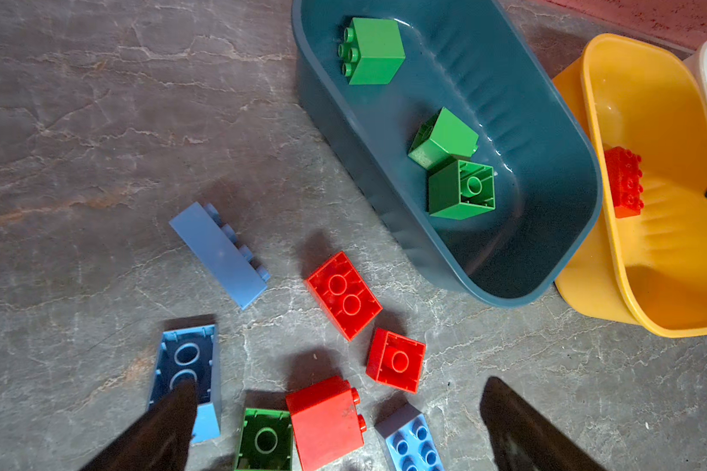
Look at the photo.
Which one, the green brick at pixel column 461, row 186 or the blue brick at pixel column 211, row 240, is not the leftmost of the two?
the green brick
If the green brick at pixel column 461, row 186 and the blue brick at pixel column 211, row 240 traded places in a tray, with the green brick at pixel column 461, row 186 moving to where the blue brick at pixel column 211, row 240 is, which way in the image would the green brick at pixel column 461, row 186 move, right or left?
left
